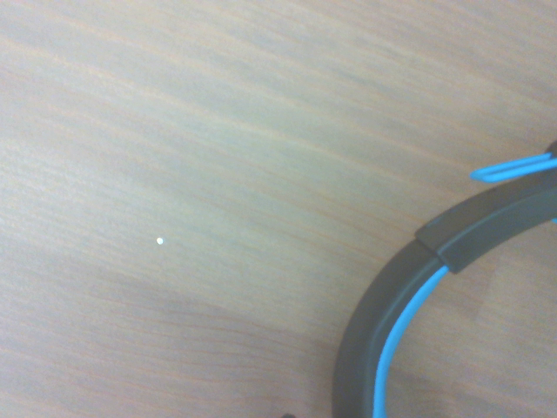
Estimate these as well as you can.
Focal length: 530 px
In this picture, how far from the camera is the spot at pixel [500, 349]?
18.7 cm.
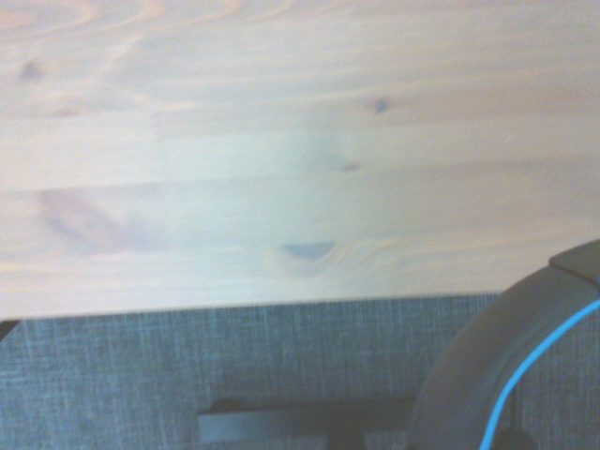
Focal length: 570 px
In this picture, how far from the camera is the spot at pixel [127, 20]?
32.7 cm.
